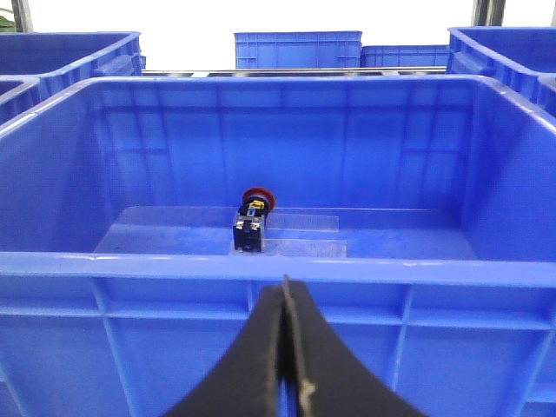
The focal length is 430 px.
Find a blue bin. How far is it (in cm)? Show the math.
Position in the image: (259, 49)
Edges: (236, 50), (360, 49)
Size in the image = √((360 - 236)² + (50 - 49)²) = 124 px
True size ≈ 41.7 cm
Distance from the camera = focal length · true size / size in the image = 430 · 41.7 / 124 = 144.6 cm
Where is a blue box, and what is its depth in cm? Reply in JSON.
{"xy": [388, 56], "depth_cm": 172.0}
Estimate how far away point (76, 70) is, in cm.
53.1
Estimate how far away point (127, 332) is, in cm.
20.8
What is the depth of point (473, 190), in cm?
44.8
